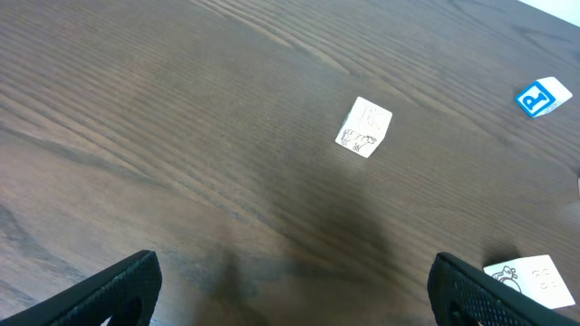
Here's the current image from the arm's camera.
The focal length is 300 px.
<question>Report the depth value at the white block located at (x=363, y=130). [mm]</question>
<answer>about 217 millimeters</answer>
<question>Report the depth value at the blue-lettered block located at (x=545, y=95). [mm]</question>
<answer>about 300 millimeters</answer>
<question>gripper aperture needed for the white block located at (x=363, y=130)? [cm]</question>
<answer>about 3.1 centimeters</answer>
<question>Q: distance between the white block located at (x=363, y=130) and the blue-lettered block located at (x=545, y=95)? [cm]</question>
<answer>about 22.9 centimeters</answer>
